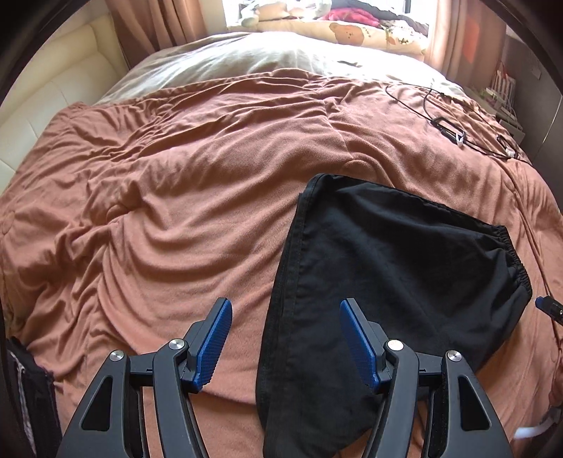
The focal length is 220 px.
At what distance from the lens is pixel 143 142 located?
384mm

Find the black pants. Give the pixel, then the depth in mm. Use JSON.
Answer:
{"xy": [387, 260], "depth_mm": 206}

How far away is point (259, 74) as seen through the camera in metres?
0.477

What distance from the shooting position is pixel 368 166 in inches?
11.09

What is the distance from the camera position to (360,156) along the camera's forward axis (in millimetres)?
288

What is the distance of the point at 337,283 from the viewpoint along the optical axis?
0.207m

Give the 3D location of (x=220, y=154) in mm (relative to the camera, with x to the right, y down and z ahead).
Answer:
(-92, -113, 304)

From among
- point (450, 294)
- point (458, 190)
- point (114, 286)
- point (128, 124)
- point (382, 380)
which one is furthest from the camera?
point (128, 124)

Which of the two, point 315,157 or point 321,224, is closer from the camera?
point 321,224

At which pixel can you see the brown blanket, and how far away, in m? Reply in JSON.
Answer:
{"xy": [175, 183], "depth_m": 0.296}

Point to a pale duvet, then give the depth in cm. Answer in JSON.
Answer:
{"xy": [246, 59], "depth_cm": 49.3}

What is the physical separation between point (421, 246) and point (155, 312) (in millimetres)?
306

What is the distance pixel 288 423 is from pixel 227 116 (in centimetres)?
46.3

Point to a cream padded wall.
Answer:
[52, 91]

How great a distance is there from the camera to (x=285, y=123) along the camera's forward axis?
346 mm

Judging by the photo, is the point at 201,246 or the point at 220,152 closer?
the point at 201,246

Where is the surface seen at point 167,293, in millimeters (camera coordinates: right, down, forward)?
(-133, 73, 220)

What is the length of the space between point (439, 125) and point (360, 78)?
0.945 ft

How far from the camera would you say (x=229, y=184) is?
29.1cm

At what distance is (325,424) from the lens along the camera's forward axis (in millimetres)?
119

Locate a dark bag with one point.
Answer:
(24,388)

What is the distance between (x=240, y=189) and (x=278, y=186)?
51 mm
